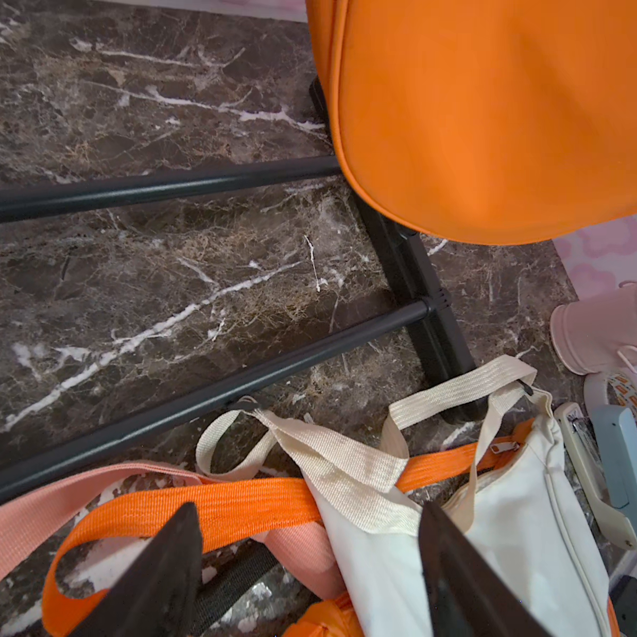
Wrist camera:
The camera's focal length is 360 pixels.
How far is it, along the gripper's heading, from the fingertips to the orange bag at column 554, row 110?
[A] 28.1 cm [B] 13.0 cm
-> [B] 13.0 cm
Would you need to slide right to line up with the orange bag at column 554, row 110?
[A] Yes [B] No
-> [A] Yes
